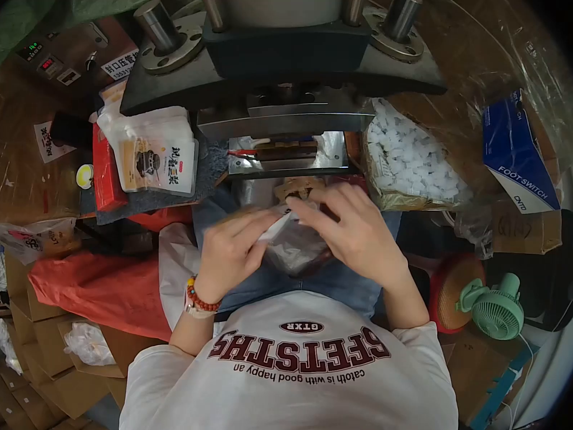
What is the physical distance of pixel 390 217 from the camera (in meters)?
0.543

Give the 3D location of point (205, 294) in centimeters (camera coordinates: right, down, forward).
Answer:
(-10.4, 10.4, 26.2)

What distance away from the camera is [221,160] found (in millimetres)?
391

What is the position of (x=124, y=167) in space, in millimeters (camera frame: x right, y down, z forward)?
(-314, -97, 342)

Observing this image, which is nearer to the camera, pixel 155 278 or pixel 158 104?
pixel 158 104

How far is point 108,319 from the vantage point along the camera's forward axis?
1.317ft

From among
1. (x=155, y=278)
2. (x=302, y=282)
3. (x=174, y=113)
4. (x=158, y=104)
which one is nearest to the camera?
(x=158, y=104)

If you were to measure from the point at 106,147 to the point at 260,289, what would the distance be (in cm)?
49.2

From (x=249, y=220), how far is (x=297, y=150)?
0.537 ft

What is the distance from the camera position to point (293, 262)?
1.829 feet

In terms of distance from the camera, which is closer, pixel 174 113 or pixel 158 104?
pixel 158 104

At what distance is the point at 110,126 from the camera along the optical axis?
31.5cm

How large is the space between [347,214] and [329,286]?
0.357 metres

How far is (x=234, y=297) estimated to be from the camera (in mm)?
490

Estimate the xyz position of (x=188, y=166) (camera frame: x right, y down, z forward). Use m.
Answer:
(-0.177, -0.091, 0.369)

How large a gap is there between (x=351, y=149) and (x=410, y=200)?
14.3 cm

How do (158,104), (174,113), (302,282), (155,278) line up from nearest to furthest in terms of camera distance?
(158,104) → (174,113) → (302,282) → (155,278)

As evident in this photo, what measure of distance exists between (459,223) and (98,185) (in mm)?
807

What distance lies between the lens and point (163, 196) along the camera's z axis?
0.385 m

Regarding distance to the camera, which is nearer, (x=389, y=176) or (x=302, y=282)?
(x=389, y=176)

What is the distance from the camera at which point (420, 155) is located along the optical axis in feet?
1.125

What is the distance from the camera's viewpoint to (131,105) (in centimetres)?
11.9

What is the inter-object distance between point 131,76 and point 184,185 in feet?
0.895
